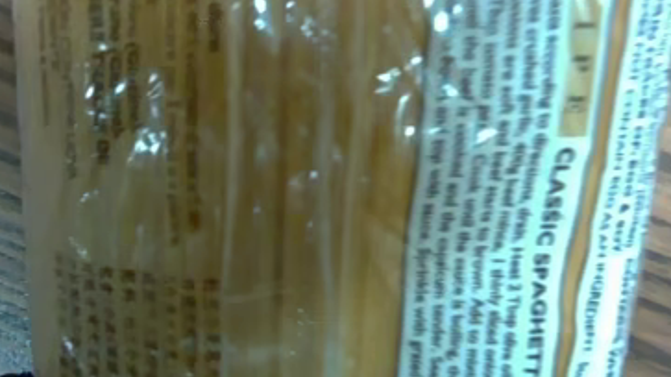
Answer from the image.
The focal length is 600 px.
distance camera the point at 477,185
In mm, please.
64 millimeters
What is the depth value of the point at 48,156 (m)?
0.068 meters
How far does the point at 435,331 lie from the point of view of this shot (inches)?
2.6 inches
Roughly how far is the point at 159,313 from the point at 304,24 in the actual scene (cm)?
3.6 centimeters
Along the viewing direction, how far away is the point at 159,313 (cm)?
6.8 centimeters
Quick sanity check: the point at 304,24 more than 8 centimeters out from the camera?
nope
